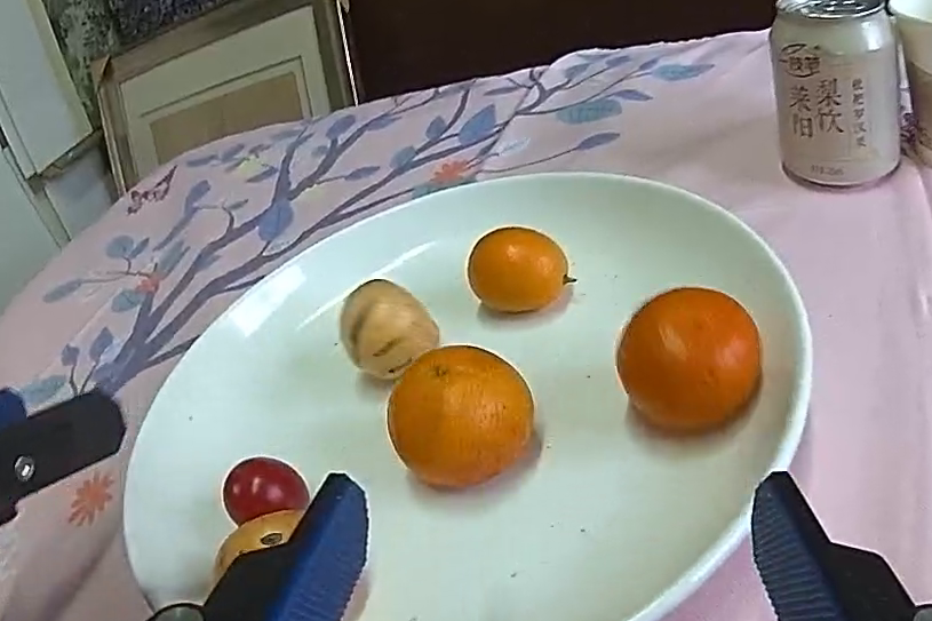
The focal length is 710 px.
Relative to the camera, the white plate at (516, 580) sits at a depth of 19.8 centimeters.
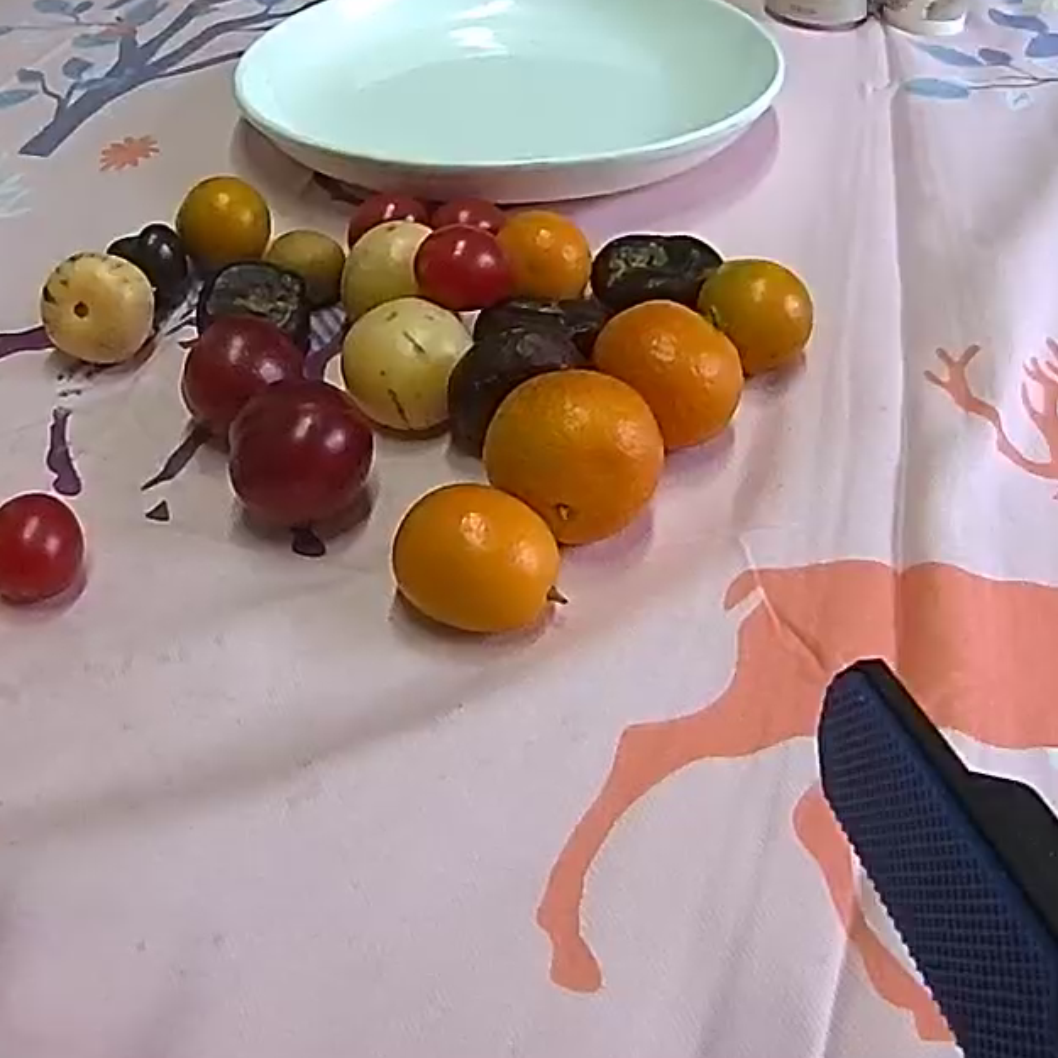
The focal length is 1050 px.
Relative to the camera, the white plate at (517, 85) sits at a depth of 50.7 centimeters.
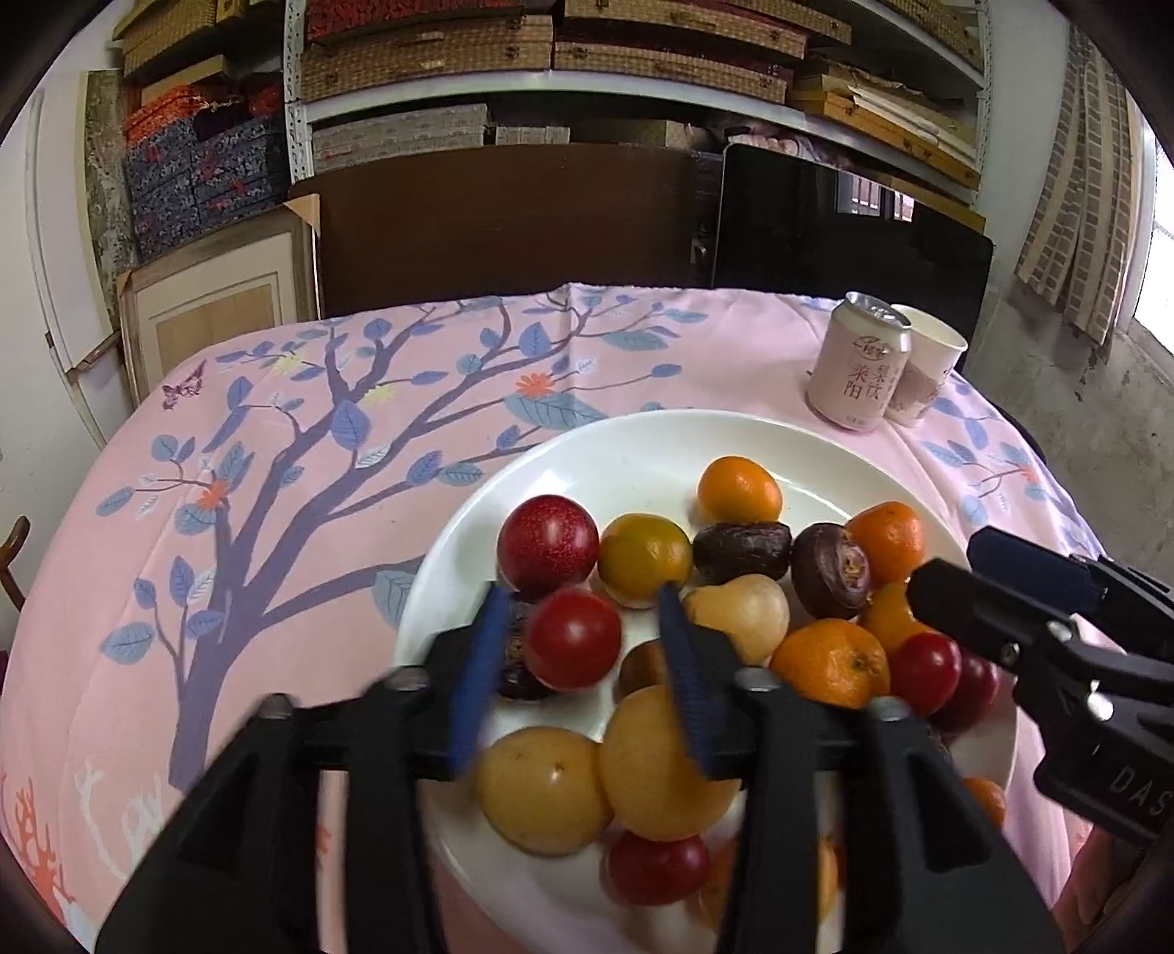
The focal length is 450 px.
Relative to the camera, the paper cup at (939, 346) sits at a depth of 24.3 centimeters.
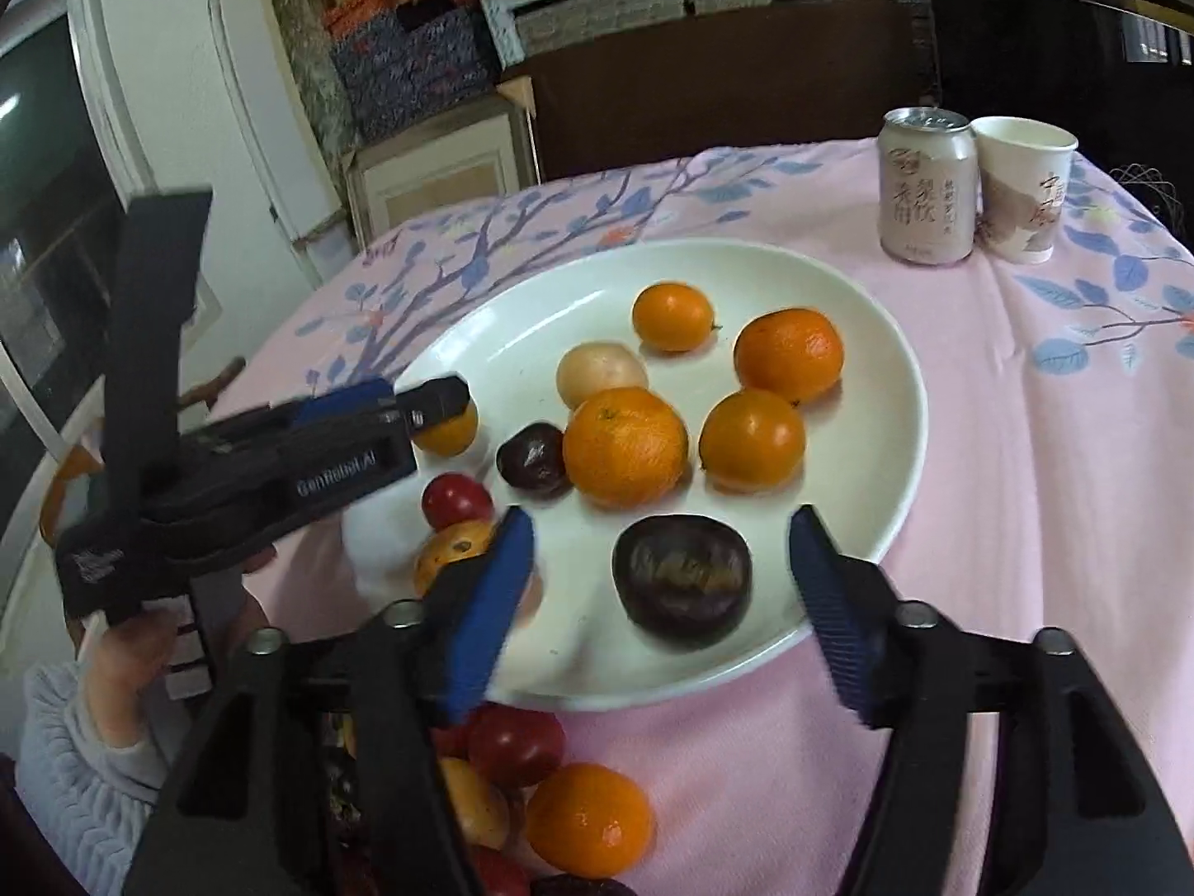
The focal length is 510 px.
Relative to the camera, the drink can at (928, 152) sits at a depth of 23.6 centimeters.
